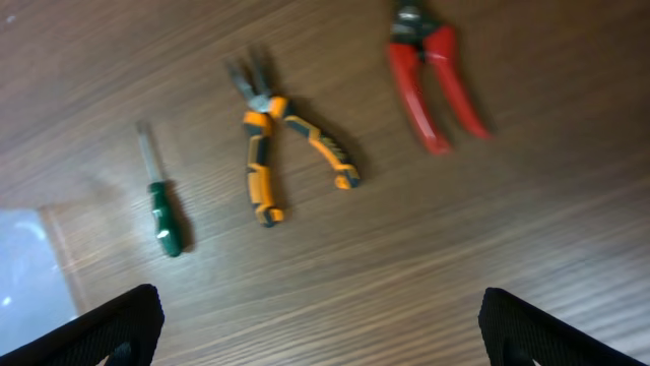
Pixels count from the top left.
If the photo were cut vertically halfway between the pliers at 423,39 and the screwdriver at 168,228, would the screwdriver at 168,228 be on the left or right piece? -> left
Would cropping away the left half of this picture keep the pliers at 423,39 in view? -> yes
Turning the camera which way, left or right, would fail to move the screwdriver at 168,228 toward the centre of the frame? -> right
